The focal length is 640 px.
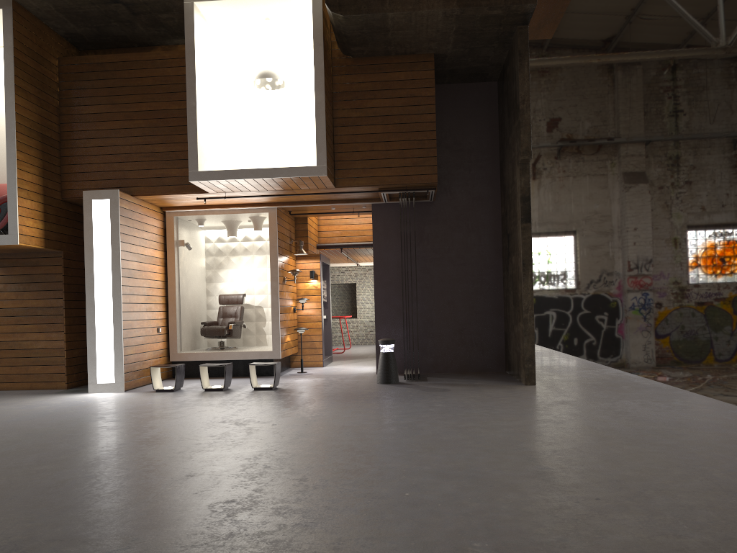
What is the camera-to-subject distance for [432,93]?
9.83 meters

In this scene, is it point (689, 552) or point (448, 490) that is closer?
point (689, 552)

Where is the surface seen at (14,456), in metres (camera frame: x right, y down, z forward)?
(-2.98, 1.25, 5.37)

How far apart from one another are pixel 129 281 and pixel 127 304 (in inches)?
14.5

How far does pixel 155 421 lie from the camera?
695 cm

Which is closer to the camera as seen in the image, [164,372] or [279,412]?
[279,412]

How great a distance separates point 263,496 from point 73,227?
8240mm

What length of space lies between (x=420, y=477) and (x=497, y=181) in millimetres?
7824

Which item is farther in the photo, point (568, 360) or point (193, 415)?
point (568, 360)

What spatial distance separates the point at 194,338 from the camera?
1233 centimetres

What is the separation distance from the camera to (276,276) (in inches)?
444

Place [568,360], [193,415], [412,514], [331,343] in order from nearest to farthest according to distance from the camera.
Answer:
[412,514], [193,415], [568,360], [331,343]

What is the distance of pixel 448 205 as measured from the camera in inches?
442

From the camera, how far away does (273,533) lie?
11.0ft

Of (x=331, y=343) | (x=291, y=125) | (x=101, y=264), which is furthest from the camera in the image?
(x=331, y=343)

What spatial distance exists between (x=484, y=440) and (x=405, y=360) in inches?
206

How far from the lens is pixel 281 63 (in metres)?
10.8

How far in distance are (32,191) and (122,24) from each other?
3.00 m

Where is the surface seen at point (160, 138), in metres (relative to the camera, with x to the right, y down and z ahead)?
(-3.32, -2.70, 10.14)

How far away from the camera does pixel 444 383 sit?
9.69 metres

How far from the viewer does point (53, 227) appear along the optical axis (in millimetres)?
10014

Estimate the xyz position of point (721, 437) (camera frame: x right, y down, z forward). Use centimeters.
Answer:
(297, 108, 536)

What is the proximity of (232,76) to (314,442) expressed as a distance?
7557 mm
